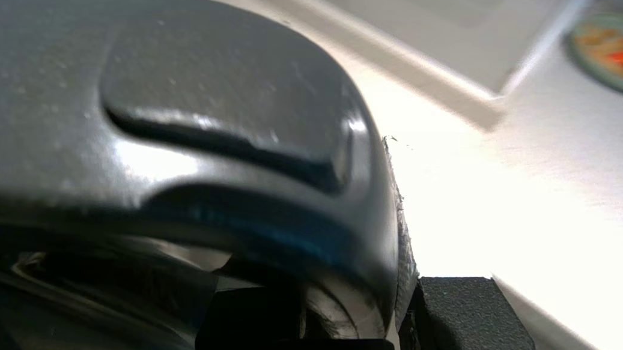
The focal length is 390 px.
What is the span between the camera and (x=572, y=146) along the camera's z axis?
554 mm

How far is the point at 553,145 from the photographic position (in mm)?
553

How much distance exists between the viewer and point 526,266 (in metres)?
0.432

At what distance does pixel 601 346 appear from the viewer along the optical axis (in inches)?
15.20

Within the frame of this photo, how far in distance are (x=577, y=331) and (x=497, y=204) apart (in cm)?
15.5

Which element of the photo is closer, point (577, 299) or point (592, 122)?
point (577, 299)

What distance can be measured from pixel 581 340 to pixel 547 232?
0.404 ft

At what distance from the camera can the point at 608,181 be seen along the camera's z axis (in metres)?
0.519

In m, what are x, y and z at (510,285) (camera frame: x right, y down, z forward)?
(0.212, 0.118, 0.417)

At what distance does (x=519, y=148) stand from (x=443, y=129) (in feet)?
0.382

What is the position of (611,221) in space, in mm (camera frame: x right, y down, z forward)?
(368, 57, 479)

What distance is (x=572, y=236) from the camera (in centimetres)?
46.2

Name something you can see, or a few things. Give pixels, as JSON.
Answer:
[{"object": "electric kettle", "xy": [161, 103]}]

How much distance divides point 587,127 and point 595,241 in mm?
205

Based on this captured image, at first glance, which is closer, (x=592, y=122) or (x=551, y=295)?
(x=551, y=295)

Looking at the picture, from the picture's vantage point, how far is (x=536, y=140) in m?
0.556

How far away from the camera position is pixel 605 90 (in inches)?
24.43
